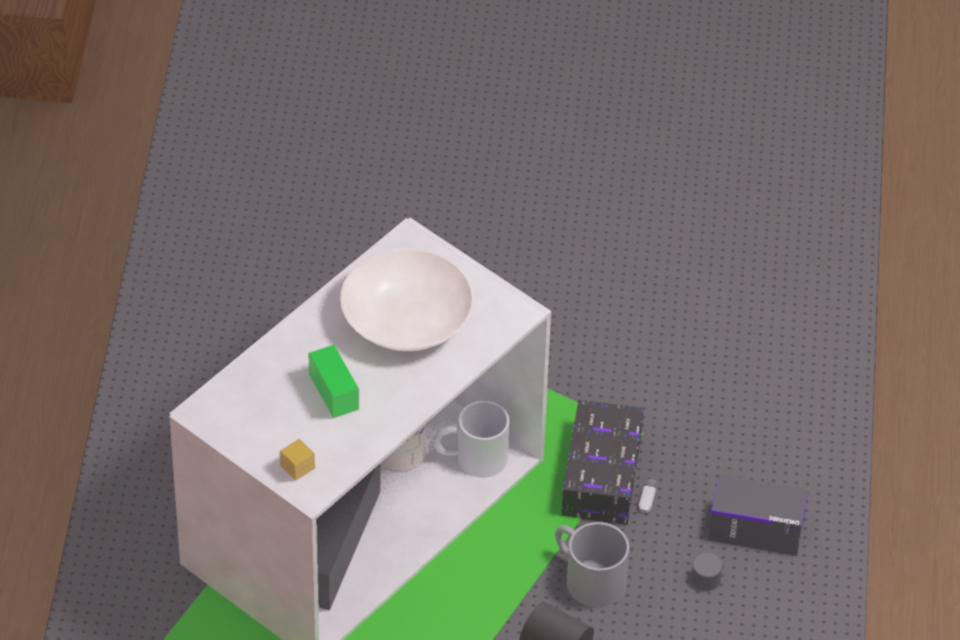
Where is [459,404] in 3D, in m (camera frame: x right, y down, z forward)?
(-0.030, 0.123, 5.326)

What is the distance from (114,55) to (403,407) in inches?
89.55

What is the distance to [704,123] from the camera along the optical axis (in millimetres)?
5720

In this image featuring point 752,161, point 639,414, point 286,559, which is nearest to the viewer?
point 286,559

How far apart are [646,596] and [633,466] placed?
0.192 metres

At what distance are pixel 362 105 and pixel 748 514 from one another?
3.357 feet

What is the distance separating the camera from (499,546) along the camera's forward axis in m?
5.168

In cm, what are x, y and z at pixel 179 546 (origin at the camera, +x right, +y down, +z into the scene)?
(-41.9, 31.6, 510.6)

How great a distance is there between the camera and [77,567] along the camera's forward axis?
16.844 ft

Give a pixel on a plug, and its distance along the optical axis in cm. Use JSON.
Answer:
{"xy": [647, 496], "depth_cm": 521.9}

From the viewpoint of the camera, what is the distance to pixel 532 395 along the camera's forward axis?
16.968 feet

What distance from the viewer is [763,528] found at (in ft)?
16.858

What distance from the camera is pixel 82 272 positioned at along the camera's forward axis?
6650mm

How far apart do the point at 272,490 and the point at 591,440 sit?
0.595m

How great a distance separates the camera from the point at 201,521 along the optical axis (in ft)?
16.443

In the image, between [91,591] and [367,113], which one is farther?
[367,113]

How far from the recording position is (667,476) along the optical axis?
526.0 centimetres

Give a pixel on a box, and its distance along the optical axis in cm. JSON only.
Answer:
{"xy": [758, 515], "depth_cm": 512.6}

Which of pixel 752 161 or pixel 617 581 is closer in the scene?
pixel 617 581
